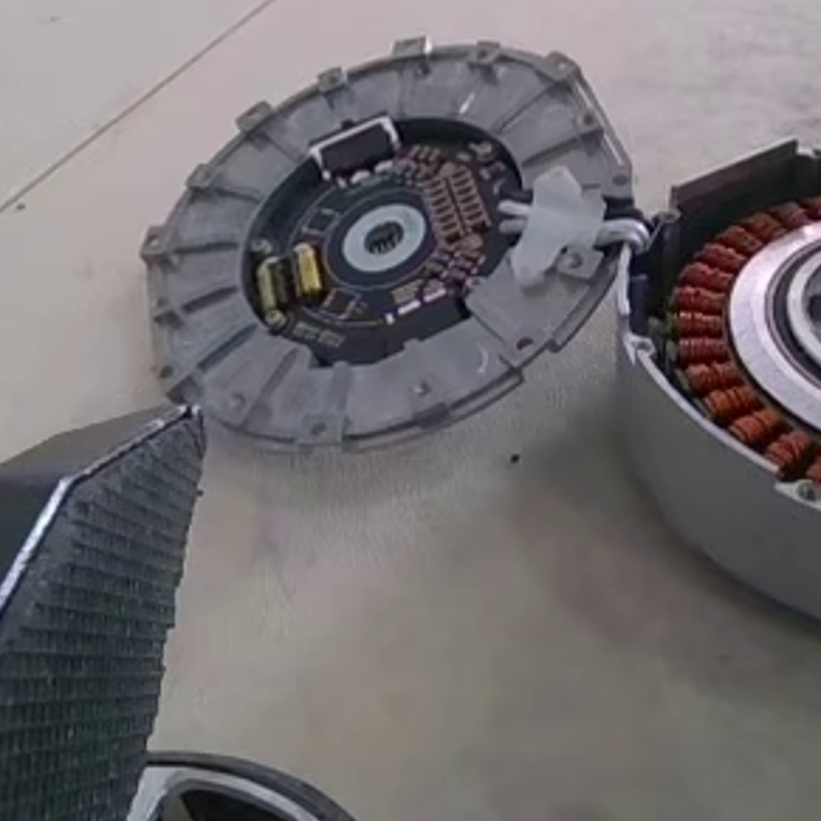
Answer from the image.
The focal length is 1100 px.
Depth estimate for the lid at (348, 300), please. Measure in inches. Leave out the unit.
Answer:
7.5
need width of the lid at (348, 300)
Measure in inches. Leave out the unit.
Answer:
3.5
